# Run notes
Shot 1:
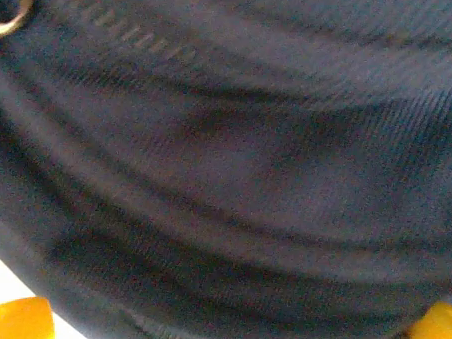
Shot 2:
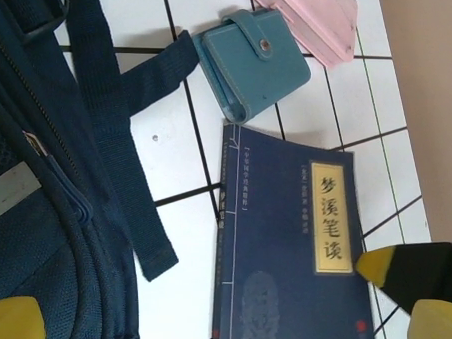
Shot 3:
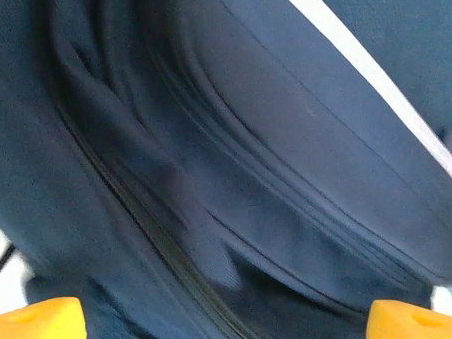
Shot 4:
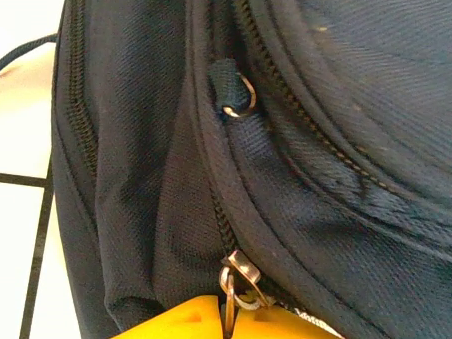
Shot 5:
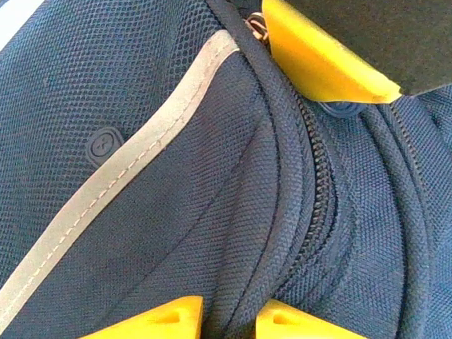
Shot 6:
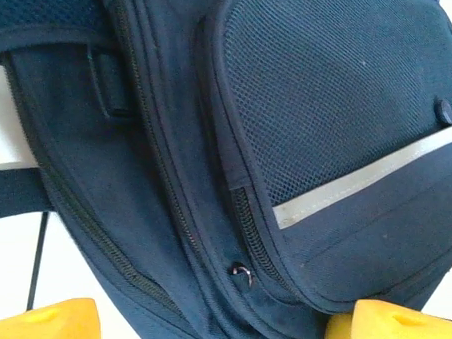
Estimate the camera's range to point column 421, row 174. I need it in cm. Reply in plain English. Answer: The depth of point column 421, row 174 is 22.1 cm.
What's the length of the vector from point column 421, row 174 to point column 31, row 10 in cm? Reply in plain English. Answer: Measured in 3D, the distance from point column 421, row 174 to point column 31, row 10 is 20.8 cm.
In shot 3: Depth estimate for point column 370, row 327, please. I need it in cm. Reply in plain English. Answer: In camera coordinates, point column 370, row 327 has a depth of 9.3 cm.
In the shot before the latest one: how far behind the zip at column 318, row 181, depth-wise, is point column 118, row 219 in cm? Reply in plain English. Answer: The extra depth of point column 118, row 219 over the zip at column 318, row 181 is 2.5 cm.
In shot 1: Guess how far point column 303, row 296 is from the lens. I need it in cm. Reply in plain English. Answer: Along the camera's viewing axis, point column 303, row 296 is 8.3 cm out.
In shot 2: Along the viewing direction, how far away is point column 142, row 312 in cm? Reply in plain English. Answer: Point column 142, row 312 lies at roughly 23.4 cm from the camera.
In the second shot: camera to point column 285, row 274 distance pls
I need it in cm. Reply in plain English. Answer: The distance from the camera to point column 285, row 274 is 31.1 cm.
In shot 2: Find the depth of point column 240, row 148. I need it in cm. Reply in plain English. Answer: The depth of point column 240, row 148 is 30.8 cm.
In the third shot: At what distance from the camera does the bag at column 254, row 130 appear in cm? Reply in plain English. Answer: From where the picture was taken, the bag at column 254, row 130 is about 13.2 cm away.
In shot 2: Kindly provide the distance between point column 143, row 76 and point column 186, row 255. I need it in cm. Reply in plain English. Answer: The distance of point column 143, row 76 from point column 186, row 255 is about 11.8 cm.
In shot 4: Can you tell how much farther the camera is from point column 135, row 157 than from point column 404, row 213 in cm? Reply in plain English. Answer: Along the optical axis, point column 135, row 157 is offset behind point column 404, row 213 by 2.6 cm.
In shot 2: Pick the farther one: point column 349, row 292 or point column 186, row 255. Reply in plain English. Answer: Measured from the camera, the farther of point column 349, row 292 and point column 186, row 255 is point column 349, row 292.
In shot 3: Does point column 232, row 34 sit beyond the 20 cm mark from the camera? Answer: No
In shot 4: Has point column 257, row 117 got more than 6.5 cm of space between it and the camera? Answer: Yes
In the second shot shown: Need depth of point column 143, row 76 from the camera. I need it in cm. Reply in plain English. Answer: Point column 143, row 76 sits 24.1 cm from the camera.
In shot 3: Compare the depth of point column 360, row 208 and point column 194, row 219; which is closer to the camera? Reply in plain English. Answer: In the depth comparison of point column 360, row 208 and point column 194, row 219, the closer one is point column 194, row 219.
